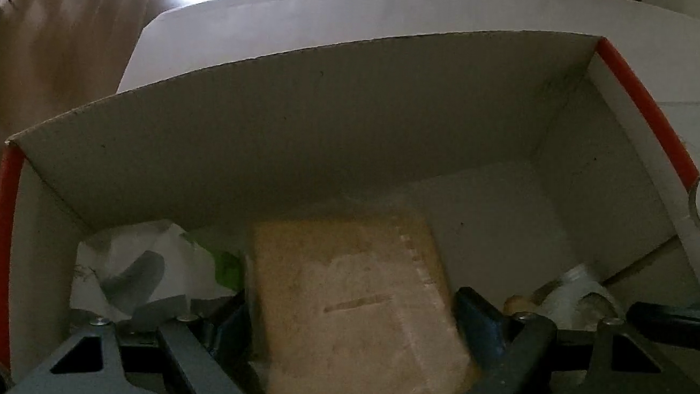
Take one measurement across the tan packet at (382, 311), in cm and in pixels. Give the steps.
Physical span ≈ 6.9 cm
Edge pixels: (260, 317), (449, 309)
Span in pixels = √((449 - 260)² + (317 - 309)²) = 189 px
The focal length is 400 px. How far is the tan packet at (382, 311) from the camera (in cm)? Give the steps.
Distance = focal length × physical span / span in pixels = 400 × 6.9 / 189 = 14.6 cm
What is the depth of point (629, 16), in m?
0.381
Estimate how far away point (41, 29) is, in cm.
144.3
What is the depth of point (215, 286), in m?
0.151
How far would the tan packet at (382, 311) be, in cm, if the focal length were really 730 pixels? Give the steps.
Distance = focal length × physical span / span in pixels = 730 × 6.9 / 189 = 26.7 cm
